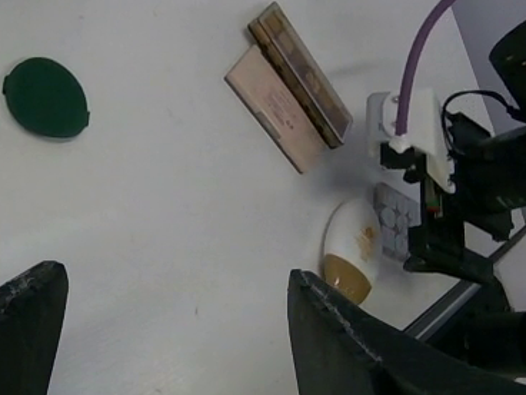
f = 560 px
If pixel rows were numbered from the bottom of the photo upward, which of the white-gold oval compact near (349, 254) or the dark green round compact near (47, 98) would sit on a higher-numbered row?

the dark green round compact

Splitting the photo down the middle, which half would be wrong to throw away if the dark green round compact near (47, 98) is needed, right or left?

left

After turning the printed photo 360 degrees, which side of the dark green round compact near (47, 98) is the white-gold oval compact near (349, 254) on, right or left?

right

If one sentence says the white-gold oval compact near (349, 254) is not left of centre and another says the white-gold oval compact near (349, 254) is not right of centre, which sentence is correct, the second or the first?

the first

